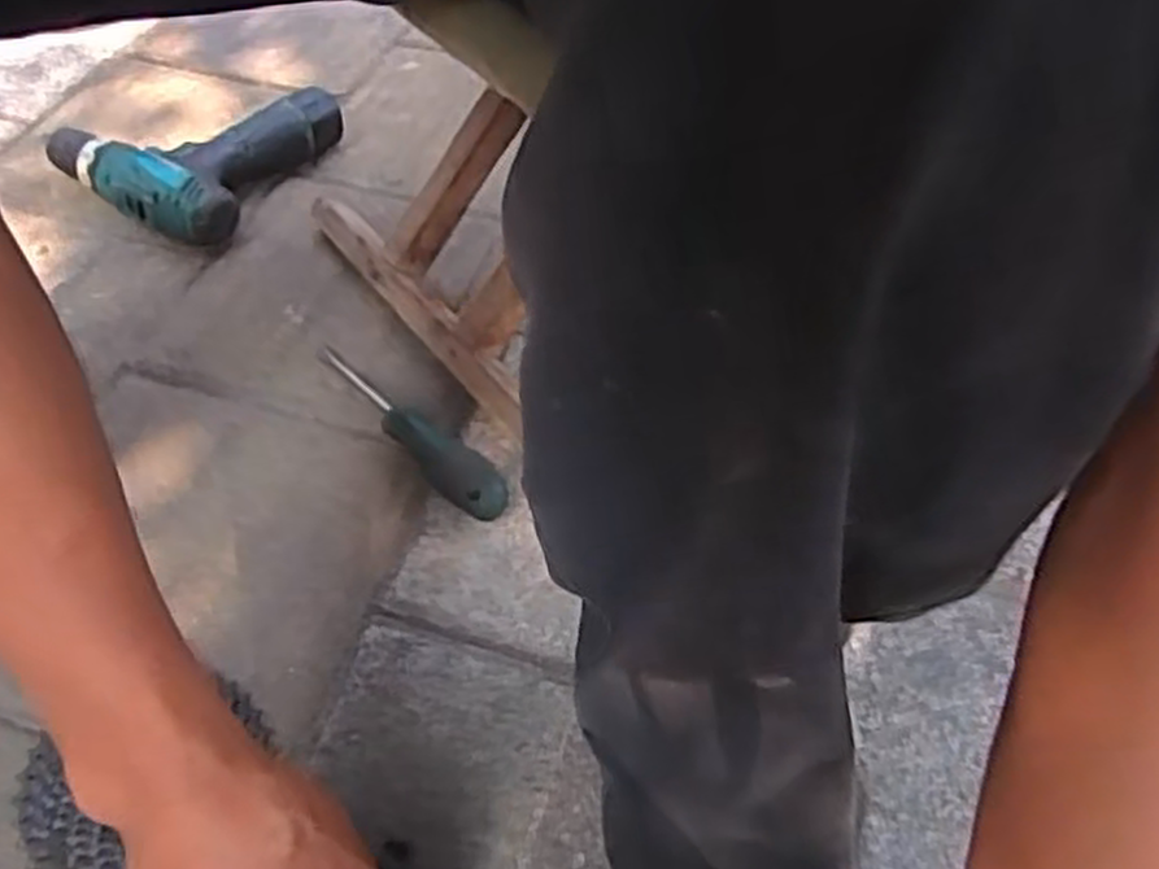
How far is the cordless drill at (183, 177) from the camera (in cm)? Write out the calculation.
Edges: (52, 164), (343, 116)
Physical size ~ 24.9 cm
Size in pixels = sqrt((343 - 52)**2 + (164 - 116)**2) = 295 px
Focal length ~ 1030 px
Depth = focal length * physical size / size in pixels = 1030 * 24.9 / 295 = 86.9 cm
